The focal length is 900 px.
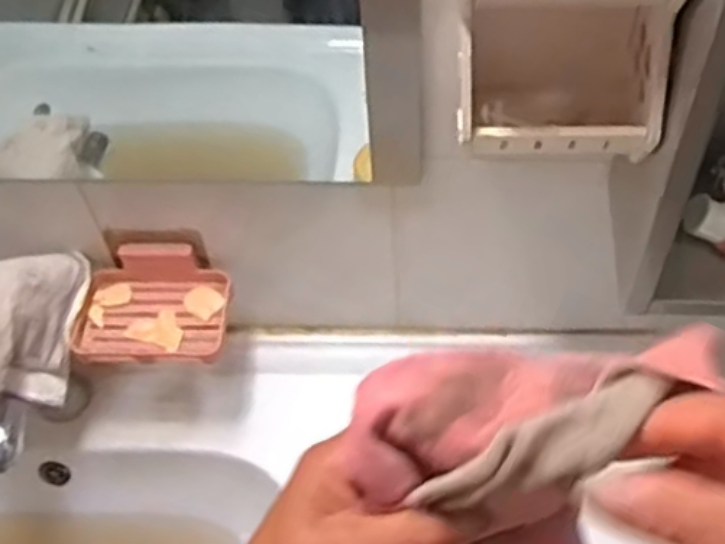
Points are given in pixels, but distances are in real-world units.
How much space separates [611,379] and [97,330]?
0.562 metres

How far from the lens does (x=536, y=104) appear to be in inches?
22.74

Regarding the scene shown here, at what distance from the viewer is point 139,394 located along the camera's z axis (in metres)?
0.888

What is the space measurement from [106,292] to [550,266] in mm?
393

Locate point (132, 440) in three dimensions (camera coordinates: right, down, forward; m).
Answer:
(-0.205, 0.151, 0.831)

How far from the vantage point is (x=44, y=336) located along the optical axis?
29.54 inches

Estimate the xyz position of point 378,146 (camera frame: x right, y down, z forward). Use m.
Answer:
(0.013, -0.093, 0.662)

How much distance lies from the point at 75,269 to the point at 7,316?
0.079 metres

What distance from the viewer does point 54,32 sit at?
44.51 inches

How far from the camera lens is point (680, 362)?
0.318 metres

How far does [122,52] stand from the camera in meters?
1.143

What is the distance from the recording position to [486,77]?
0.572 metres

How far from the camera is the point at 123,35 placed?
1141 mm

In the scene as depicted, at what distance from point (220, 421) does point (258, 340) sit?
0.083 metres

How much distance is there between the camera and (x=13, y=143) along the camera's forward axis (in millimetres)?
787

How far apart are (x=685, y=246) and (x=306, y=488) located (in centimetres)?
37.5

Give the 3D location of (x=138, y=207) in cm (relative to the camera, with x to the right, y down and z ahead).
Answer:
(-19.1, -5.6, 78.6)
